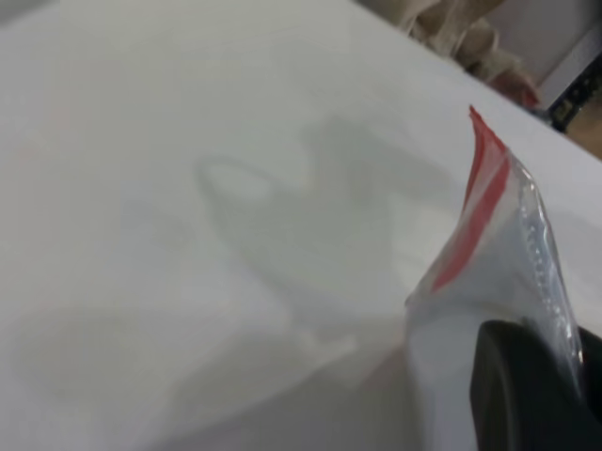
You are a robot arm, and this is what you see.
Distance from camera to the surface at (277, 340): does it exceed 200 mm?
Yes
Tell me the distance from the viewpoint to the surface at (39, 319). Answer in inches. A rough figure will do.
About 9 in
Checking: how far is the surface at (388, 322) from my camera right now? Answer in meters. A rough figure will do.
About 0.34 m
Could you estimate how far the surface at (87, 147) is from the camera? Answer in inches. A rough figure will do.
About 12 in
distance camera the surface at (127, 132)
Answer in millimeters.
About 337 mm
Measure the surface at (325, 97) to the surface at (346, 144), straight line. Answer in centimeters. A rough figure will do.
About 6 cm
